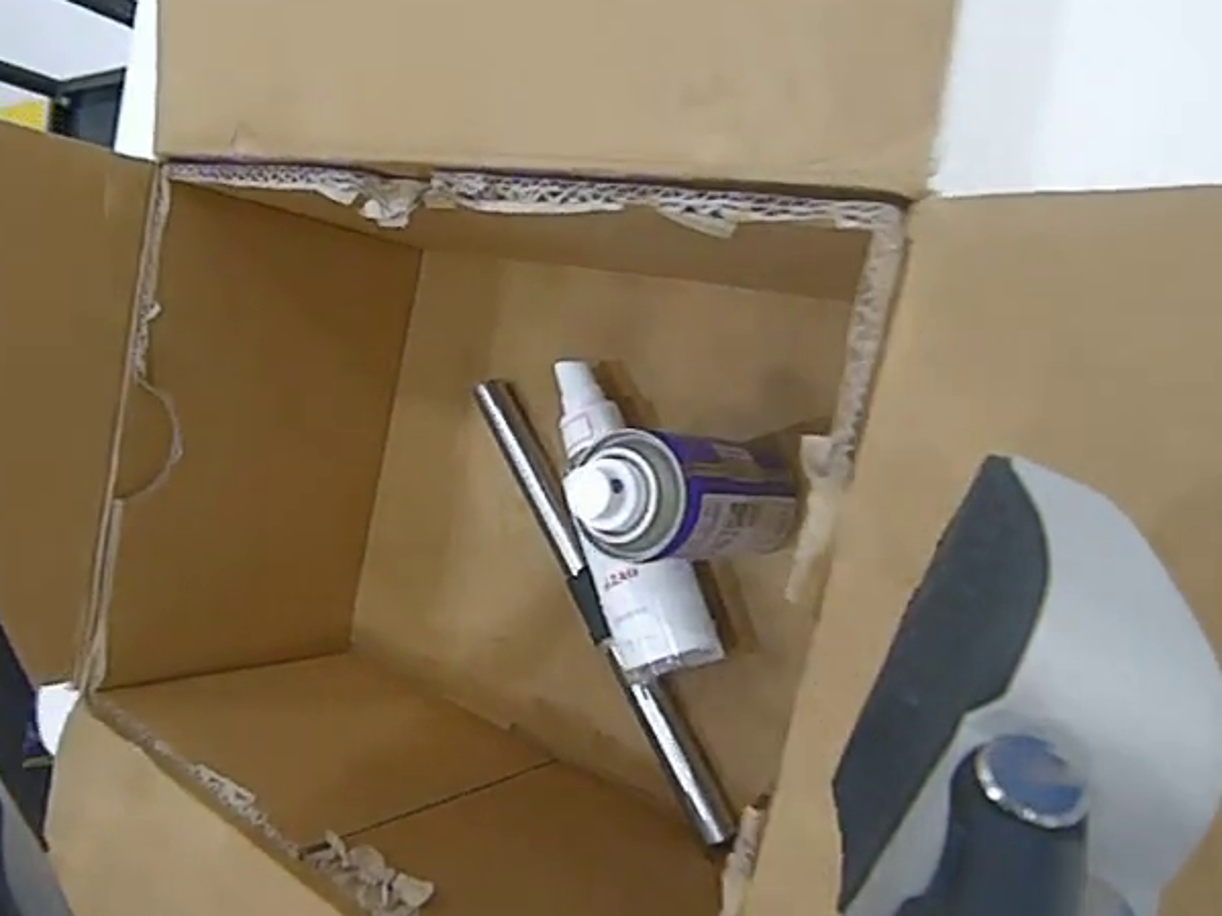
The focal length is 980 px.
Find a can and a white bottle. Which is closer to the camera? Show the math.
Can: at (651, 492), depth ≈ 30.9 cm
White bottle: at (659, 611), depth ≈ 37.4 cm
Comparison: 30.9 < 37.4
Closer: can
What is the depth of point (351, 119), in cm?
31.5
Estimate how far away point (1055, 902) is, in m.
0.07
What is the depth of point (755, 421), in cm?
39.1
